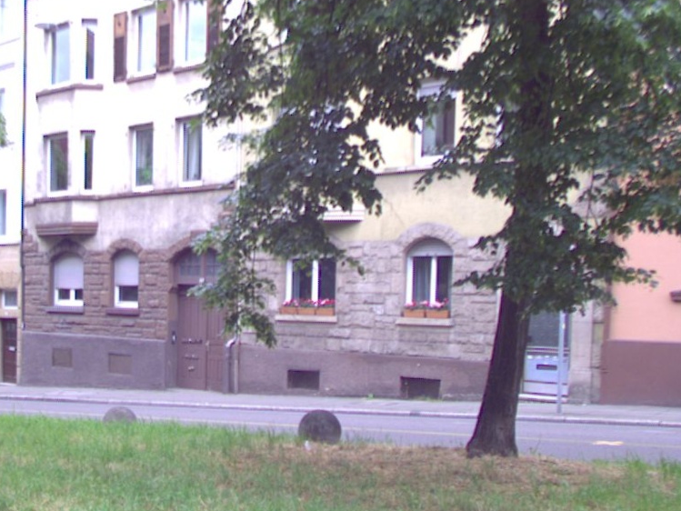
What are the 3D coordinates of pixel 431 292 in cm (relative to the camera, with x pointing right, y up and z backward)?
(192, -81, -2055)

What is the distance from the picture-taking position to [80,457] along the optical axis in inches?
328

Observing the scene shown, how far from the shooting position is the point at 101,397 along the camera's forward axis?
2302 cm

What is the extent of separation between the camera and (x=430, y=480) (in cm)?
706

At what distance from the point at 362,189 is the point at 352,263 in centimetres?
158

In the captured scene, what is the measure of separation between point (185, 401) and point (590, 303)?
15561 millimetres

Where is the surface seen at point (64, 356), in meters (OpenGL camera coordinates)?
(-8.32, -2.95, -26.40)

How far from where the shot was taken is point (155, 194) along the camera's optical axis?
80.4 ft

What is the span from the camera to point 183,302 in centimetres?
2448

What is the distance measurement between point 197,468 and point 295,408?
11337 mm

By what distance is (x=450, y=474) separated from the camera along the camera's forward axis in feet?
23.6

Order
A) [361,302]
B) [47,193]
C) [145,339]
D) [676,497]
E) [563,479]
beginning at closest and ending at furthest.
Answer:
[676,497]
[563,479]
[361,302]
[145,339]
[47,193]

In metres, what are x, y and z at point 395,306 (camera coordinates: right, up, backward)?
(1.13, -1.12, -20.40)

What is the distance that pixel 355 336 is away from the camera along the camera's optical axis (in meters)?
20.9

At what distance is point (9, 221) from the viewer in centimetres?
2819

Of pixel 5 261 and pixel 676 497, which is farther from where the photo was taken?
pixel 5 261

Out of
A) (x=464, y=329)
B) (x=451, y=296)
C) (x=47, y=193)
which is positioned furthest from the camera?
(x=47, y=193)

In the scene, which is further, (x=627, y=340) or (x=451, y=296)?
(x=451, y=296)

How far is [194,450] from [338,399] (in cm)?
1220

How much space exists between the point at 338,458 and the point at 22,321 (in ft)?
72.6

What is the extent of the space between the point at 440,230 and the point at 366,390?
3.80 metres

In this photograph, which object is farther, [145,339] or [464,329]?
[145,339]

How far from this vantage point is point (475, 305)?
63.5ft
